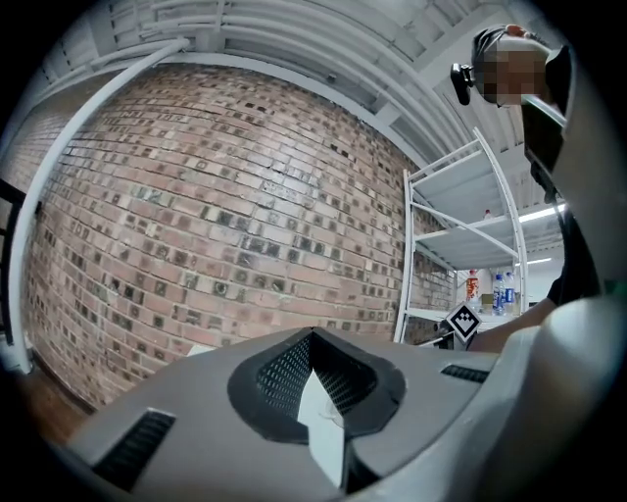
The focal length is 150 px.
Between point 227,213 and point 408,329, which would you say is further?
point 408,329

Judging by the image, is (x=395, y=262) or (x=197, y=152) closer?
(x=197, y=152)

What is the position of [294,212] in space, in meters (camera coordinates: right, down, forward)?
(-0.080, -0.153, 0.599)

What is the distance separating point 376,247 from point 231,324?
747 millimetres

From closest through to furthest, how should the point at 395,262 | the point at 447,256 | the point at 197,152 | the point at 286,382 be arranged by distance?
the point at 286,382 → the point at 197,152 → the point at 395,262 → the point at 447,256

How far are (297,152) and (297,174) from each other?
5.34 inches

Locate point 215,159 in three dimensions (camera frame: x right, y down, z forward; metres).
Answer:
(-0.411, -0.375, 0.494)

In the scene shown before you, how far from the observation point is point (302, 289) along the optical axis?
563 millimetres

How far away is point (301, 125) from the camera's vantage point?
27.37 inches

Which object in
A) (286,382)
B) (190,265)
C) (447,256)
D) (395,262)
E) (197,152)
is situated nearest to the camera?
(286,382)

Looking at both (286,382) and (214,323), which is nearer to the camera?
(286,382)

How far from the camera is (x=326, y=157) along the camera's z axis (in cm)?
72.0

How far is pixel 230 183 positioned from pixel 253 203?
125 millimetres

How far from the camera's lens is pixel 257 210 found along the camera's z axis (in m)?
0.540

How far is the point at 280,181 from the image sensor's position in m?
0.596

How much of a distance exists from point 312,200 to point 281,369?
64.2cm

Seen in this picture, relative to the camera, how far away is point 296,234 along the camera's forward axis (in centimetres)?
58.8

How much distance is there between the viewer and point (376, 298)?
707 millimetres

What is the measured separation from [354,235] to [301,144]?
544 mm

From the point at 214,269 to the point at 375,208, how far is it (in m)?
0.842

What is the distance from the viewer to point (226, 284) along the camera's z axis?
1.502ft

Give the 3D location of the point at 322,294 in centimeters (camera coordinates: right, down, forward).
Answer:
(3.8, 18.9, 59.3)

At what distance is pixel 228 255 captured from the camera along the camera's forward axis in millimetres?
476
